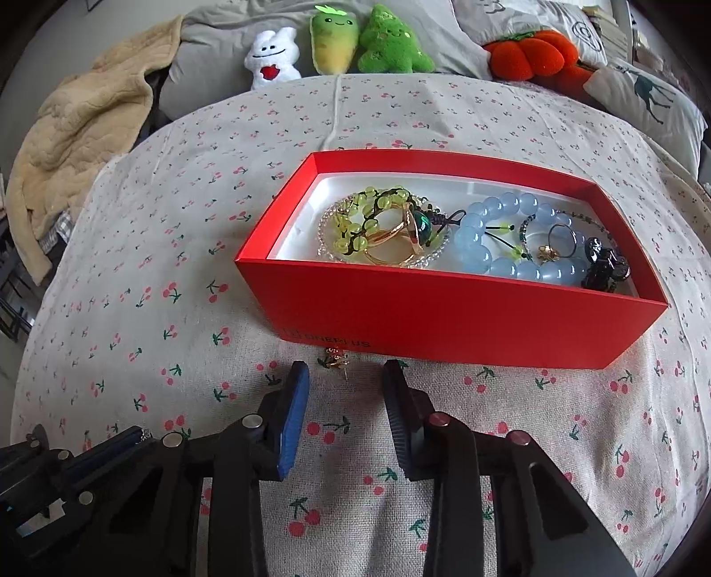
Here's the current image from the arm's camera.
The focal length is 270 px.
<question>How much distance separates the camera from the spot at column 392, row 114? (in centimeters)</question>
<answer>27.5 centimeters</answer>
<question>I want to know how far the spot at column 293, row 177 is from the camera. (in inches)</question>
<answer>5.0 inches</answer>
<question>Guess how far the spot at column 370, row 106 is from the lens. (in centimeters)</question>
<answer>28.7 centimeters</answer>
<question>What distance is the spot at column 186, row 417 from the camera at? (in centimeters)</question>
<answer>11.0 centimeters</answer>
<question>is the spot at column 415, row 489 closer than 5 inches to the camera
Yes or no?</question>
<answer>yes</answer>
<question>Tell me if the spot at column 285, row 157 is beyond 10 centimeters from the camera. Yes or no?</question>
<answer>yes</answer>
